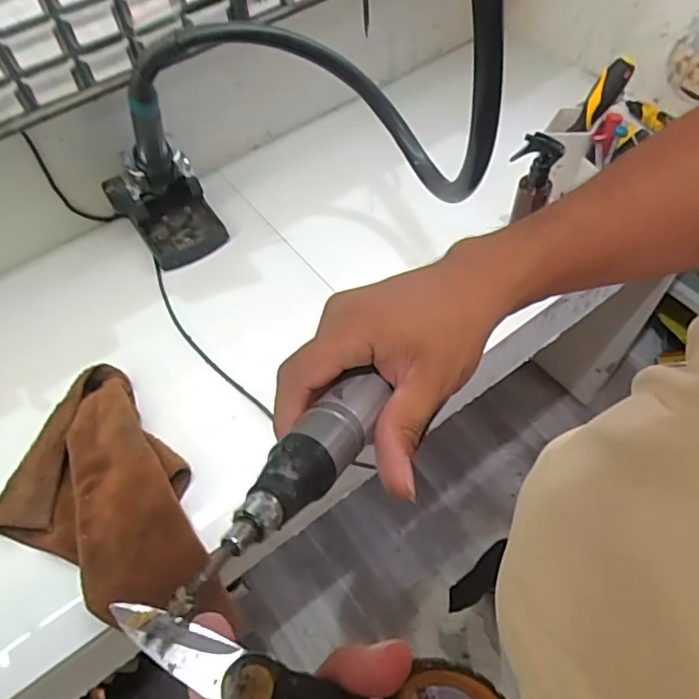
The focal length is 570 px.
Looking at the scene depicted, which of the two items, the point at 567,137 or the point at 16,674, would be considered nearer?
the point at 567,137

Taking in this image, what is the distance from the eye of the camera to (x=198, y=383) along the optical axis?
25.27 inches

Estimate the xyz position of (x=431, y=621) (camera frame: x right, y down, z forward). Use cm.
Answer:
(17.5, 58.2, 122.1)

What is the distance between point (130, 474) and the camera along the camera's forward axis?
1.813 feet

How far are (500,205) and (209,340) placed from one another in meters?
0.418

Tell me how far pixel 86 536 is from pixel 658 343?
4.572 ft

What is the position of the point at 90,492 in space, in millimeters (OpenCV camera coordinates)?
(-246, 135, 544)

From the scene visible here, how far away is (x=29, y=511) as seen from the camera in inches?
21.20

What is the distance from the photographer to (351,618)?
120.6cm

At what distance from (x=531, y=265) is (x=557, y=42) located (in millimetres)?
803

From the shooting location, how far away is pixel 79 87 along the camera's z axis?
1.713 ft

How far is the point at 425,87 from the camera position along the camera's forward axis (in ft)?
3.123

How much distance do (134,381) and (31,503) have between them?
0.161 meters

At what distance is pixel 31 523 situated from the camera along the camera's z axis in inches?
21.19

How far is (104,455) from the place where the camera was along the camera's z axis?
0.561 m

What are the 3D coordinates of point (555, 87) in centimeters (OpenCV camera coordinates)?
(32.5, -41.1, 89.0)

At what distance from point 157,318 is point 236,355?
11.2 centimetres

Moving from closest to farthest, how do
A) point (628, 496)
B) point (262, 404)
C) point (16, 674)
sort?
point (628, 496) → point (262, 404) → point (16, 674)

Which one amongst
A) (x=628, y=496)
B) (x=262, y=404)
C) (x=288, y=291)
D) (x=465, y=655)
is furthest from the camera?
(x=465, y=655)

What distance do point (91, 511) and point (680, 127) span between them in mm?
565

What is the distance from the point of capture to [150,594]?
513 mm

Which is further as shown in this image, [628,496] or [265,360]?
[265,360]

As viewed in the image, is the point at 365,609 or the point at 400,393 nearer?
the point at 400,393
